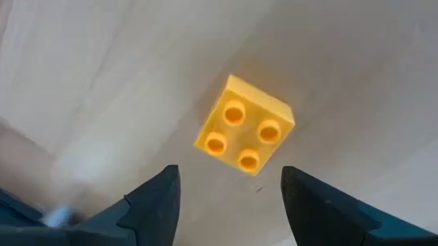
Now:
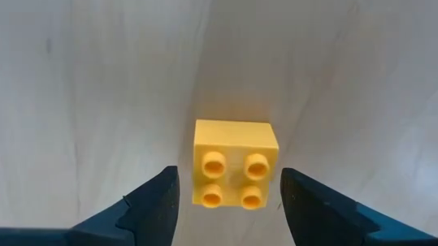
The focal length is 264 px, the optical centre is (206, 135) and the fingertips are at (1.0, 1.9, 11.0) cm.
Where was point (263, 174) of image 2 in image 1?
[272, 141]
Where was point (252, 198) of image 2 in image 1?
[250, 160]
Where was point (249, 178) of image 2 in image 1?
[258, 139]
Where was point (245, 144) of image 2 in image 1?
[267, 108]
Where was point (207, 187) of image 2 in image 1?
[216, 133]
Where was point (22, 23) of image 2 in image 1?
out of view
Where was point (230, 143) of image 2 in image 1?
[255, 101]
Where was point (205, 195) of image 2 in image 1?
[212, 139]
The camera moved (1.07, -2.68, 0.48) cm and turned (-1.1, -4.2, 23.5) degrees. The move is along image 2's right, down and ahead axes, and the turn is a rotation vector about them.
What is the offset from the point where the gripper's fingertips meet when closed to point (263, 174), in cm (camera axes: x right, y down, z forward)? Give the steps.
Same point in image 1: (272, 141)
Lens distortion: small
With the camera's turn undone = (272, 141) rotated by (1.1, 4.2, -23.5) degrees = (288, 105)
Shift in y = 105 - 174 = -69 px
Pixels from centre = 105 - 135 = -30 px
Depth = (focal length × move down - pixels from centre × move ahead) / shift = (264 × (-2.68) - (-30) × 0.48) / (-69) = (-707.52 - (-14.4)) / (-69) = -693.12 / (-69) = 10.0 cm
Right of the camera = (x - centre x) × depth / focal length = (263 - 206) × 10.0 / 264 = 2.2 cm
Down from the camera = (y - centre y) × depth / focal length = (174 - 135) × 10.0 / 264 = 1.5 cm
Offset = (right, down, depth) - fingertips = (2.2, 1.5, 10.0) - (1.0, 1.9, 11.0) = (1.2, -0.4, -1.0) cm
If I closed now, would that point be between the fingertips? yes
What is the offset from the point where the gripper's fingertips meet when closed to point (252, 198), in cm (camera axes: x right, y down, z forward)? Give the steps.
Same point in image 1: (250, 160)
Lens distortion: small
With the camera's turn undone = (250, 160) rotated by (1.1, 4.2, -23.5) degrees = (275, 132)
Shift in y = 132 - 198 = -66 px
Pixels from centre = 132 - 135 = -3 px
Depth = (focal length × move down - pixels from centre × move ahead) / shift = (264 × (-2.68) - (-3) × 0.48) / (-66) = (-707.52 - (-1.44)) / (-66) = -706.08 / (-66) = 10.7 cm
Right of the camera = (x - centre x) × depth / focal length = (252 - 206) × 10.7 / 264 = 1.9 cm
Down from the camera = (y - centre y) × depth / focal length = (198 - 135) × 10.7 / 264 = 2.6 cm
Offset = (right, down, depth) - fingertips = (1.9, 2.6, 10.7) - (1.0, 1.9, 11.0) = (0.9, 0.7, -0.3) cm
If I closed now, would that point be between the fingertips? yes
